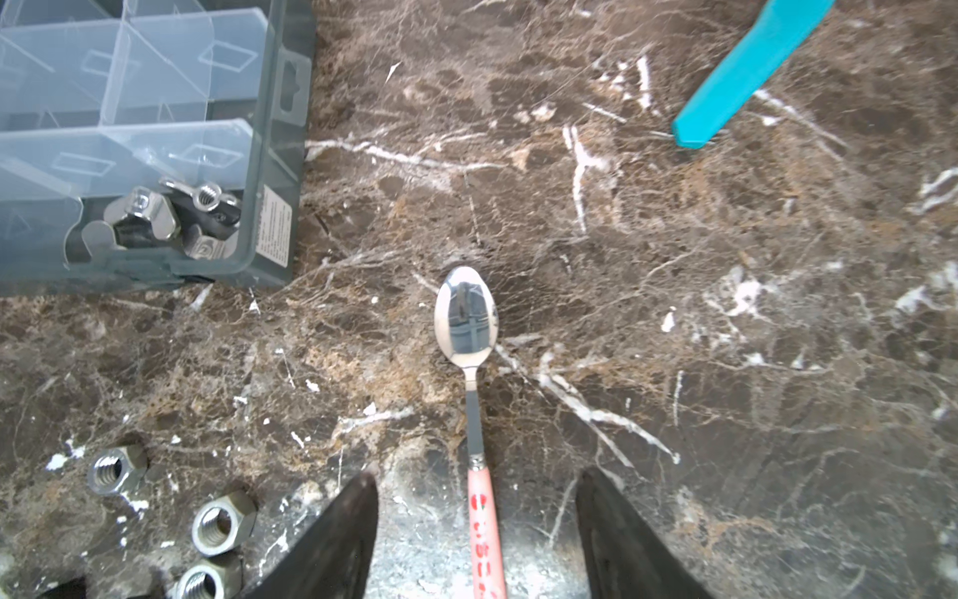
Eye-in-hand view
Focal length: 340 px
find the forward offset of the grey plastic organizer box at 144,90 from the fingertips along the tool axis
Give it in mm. 156 millimetres forward.
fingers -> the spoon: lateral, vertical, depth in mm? You'd move 4 millimetres left, 0 millimetres up and 89 millimetres forward.
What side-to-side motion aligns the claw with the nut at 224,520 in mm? Roughly 133 millimetres left.
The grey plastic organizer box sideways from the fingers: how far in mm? About 184 millimetres left.
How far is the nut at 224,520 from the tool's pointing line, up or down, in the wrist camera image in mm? You need 92 millimetres down.
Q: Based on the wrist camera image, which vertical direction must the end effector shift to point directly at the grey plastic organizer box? Camera frame says up.
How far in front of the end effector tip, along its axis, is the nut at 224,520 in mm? That'd be 49 millimetres.
